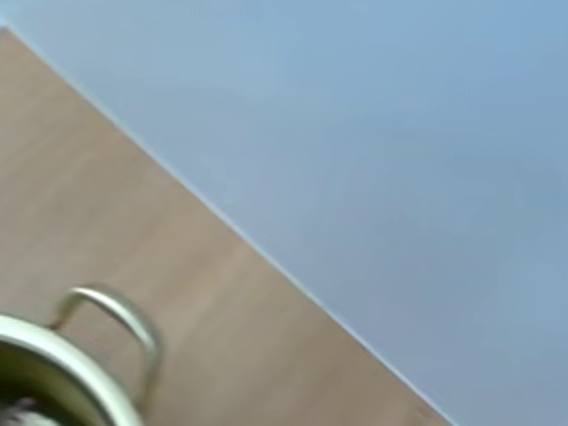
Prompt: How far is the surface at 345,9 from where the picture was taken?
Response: 261 millimetres

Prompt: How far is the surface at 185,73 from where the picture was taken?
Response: 362 millimetres

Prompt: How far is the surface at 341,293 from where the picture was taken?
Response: 400 millimetres

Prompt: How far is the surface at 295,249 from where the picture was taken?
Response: 404 millimetres

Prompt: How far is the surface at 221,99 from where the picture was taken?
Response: 355 millimetres

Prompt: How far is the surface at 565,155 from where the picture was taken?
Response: 236 millimetres

